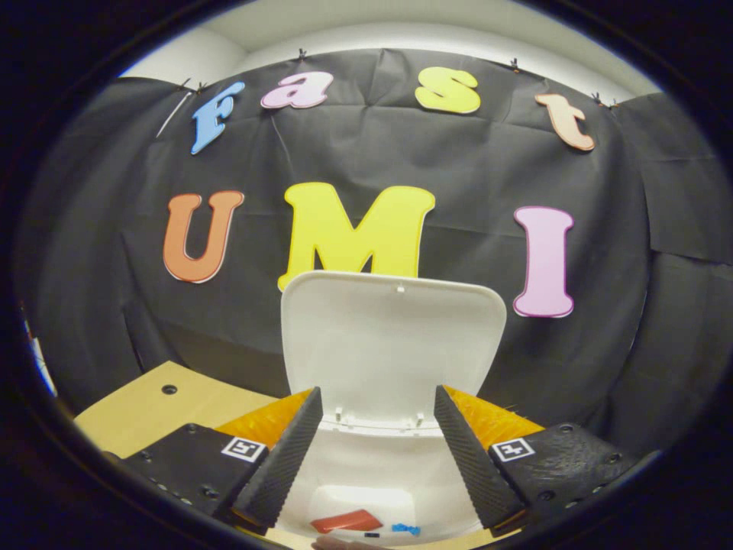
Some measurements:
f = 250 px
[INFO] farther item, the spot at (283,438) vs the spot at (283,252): The spot at (283,252)
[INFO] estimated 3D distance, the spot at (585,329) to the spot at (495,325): 0.566 meters
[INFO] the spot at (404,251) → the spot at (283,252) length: 0.286 meters
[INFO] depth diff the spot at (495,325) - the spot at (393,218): -0.336 meters
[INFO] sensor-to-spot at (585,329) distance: 0.444 meters
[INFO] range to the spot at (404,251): 0.520 meters
